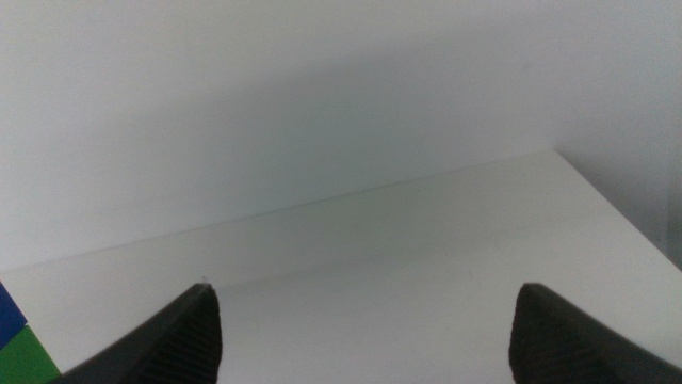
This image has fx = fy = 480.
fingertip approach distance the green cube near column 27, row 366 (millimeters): 169
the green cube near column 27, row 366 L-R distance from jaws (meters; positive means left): 0.224
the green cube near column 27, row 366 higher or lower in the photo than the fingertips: lower
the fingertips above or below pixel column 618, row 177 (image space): below
